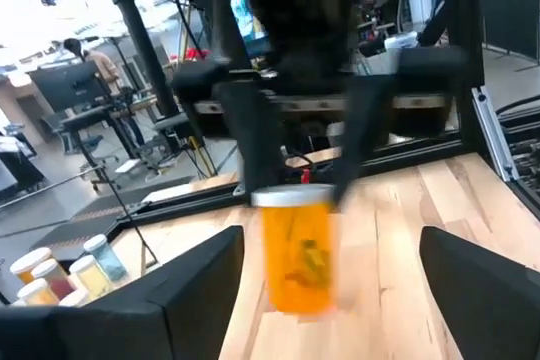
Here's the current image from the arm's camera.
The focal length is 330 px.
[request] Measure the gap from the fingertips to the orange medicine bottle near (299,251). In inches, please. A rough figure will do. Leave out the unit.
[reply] 3
